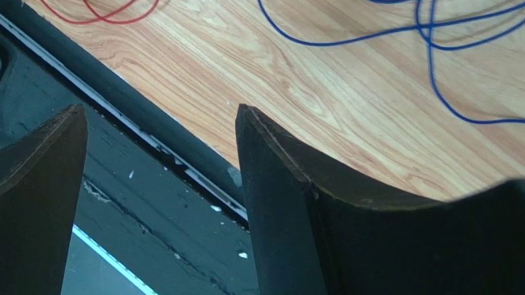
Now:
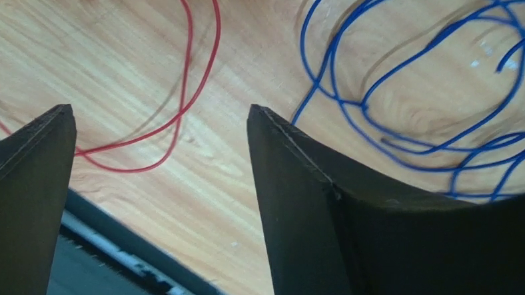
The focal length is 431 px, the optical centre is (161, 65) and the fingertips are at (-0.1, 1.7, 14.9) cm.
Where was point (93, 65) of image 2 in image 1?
out of view
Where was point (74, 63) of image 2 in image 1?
out of view
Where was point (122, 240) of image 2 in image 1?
[138, 111]
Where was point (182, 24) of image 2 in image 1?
out of view
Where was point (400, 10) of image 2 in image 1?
out of view
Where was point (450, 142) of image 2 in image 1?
out of view
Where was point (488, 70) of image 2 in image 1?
out of view
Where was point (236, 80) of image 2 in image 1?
out of view
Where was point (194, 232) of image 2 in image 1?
[193, 92]
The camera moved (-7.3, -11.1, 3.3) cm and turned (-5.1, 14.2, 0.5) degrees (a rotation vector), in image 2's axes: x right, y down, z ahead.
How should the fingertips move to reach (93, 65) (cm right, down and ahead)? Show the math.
Same point in image 1: out of view, so can't triangulate
Estimated depth ≈ 22.9 cm
Right of the camera = (x - centre x) × depth / focal length = (93 - 161) × 22.9 / 431 = -3.6 cm
Down from the camera = (y - centre y) × depth / focal length = (65 - 65) × 22.9 / 431 = 0.0 cm
Offset = (right, down, depth) - fingertips = (-3.6, 0.0, 22.9) - (-0.1, 1.7, 14.9) = (-3.5, -1.7, 8.0) cm
Between the fingers? no
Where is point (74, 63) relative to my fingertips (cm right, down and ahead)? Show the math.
Same point in image 1: out of view, so can't triangulate
Estimated depth ≈ 23.1 cm
Right of the camera = (x - centre x) × depth / focal length = (74 - 161) × 23.1 / 431 = -4.7 cm
Down from the camera = (y - centre y) × depth / focal length = (63 - 65) × 23.1 / 431 = -0.1 cm
Offset = (right, down, depth) - fingertips = (-4.7, -0.1, 23.1) - (-0.1, 1.7, 14.9) = (-4.6, -1.8, 8.2) cm
Between the fingers? no
